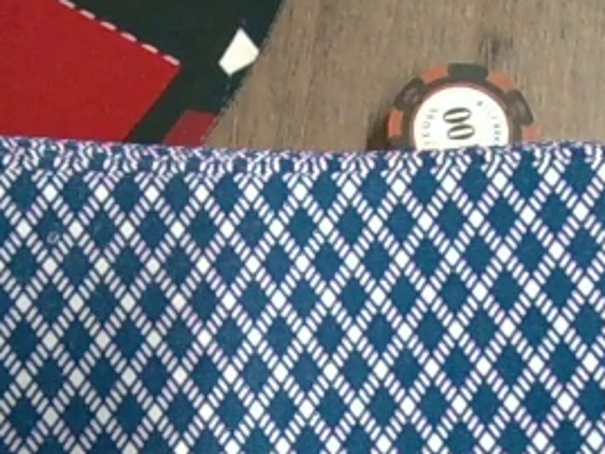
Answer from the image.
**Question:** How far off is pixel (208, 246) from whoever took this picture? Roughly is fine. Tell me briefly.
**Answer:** 73 millimeters, roughly.

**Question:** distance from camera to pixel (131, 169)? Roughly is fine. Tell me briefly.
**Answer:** Approximately 74 millimeters.

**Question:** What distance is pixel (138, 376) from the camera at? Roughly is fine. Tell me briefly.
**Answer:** It's roughly 69 millimeters from the lens.

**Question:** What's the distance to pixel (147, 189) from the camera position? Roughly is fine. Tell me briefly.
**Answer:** The depth is 74 millimeters.

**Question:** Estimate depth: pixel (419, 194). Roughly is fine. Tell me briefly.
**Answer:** About 74 millimeters from the camera.

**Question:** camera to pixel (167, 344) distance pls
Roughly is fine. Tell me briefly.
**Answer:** 70 millimeters.

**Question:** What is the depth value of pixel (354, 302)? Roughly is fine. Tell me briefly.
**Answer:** 72 millimeters, roughly.

